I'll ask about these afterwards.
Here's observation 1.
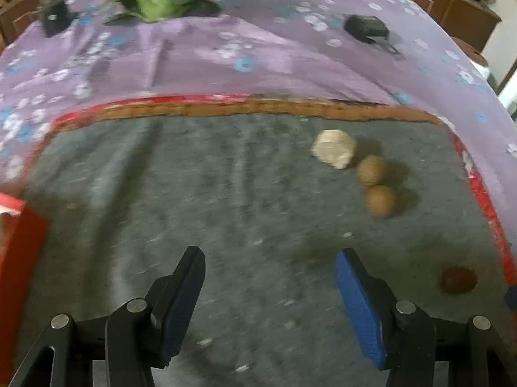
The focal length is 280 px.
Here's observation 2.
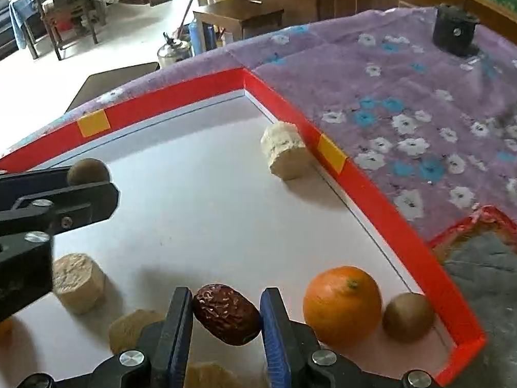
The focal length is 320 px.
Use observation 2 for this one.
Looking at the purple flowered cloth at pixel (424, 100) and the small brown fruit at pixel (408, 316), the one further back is the purple flowered cloth.
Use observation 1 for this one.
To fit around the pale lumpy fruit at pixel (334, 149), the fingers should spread 1 in.
